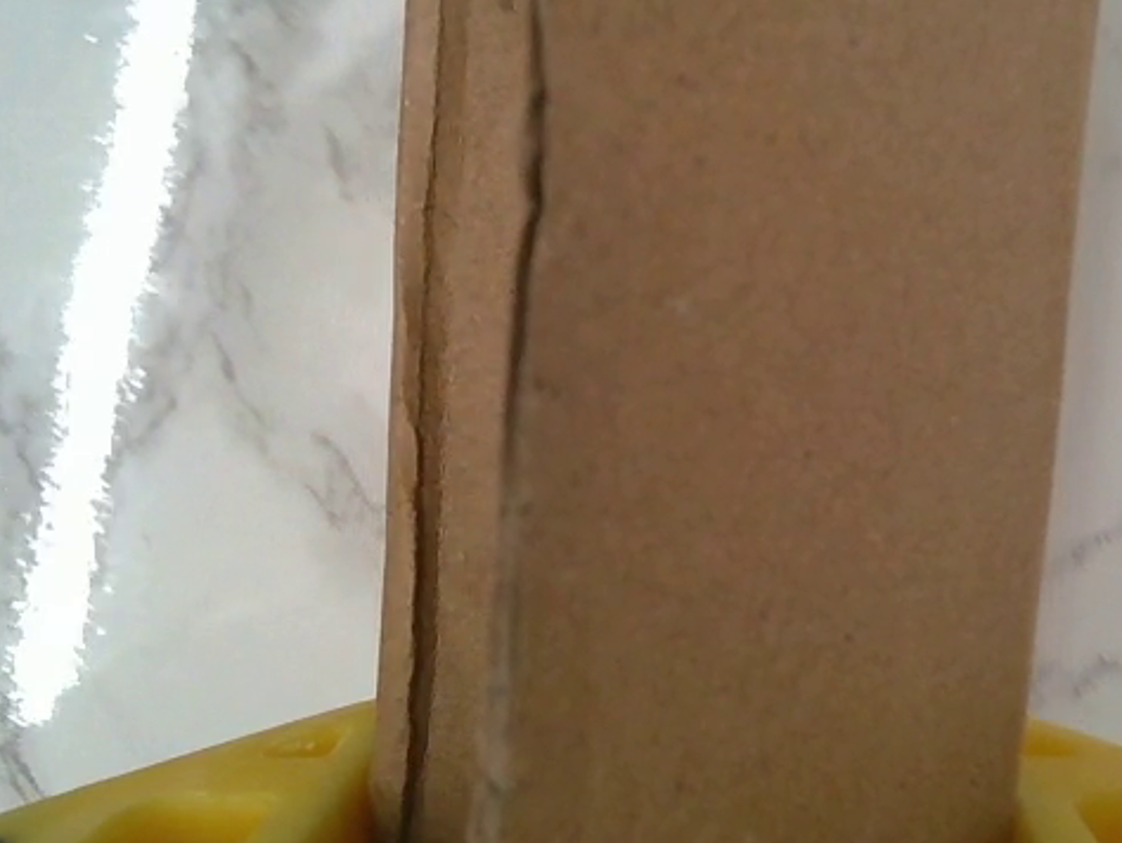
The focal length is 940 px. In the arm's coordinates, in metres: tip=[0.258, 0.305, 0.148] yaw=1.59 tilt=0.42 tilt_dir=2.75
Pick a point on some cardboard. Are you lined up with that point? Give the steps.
Cardboard: pixel (746, 84)
Going straight down, the gripper lands at: (665, 746)
Offset right in the picture ≈ -0.001 m
Offset up in the picture ≈ 0.057 m
Picture right, in the arm's axes = (cos(yaw), sin(yaw)) = (cos(1.59), sin(1.59)) = (-0.019, 1.000)
Picture up, in the arm's axes = (-sin(yaw), cos(yaw)) = (-1.000, -0.019)
Move = offset right × picture right + offset up × picture up = -0.001 × (-0.019, 1.000) + 0.057 × (-1.000, -0.019) = (-0.057, -0.002) m
Goal = tip + move = (0.258, 0.305) + (-0.057, -0.002) = (0.201, 0.303) m
Length of the move = √((-0.057)² + (-0.002)²) = 0.057 m
Lined up (within 0.02 m)? 0.057 ≥ 0.02, so no
